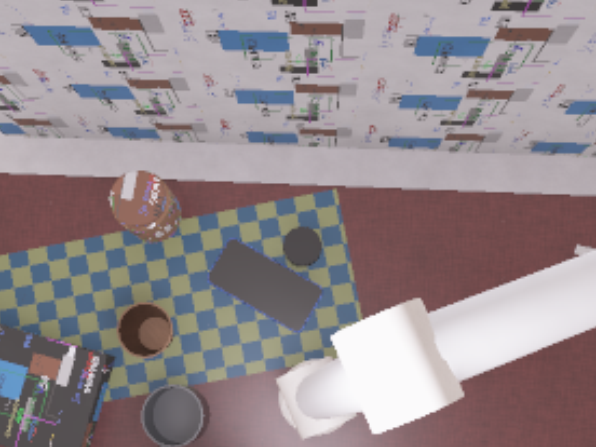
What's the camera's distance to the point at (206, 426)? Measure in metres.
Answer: about 1.37 meters
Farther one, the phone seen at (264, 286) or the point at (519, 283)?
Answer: the phone seen at (264, 286)
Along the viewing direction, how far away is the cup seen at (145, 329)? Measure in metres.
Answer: about 1.41 meters
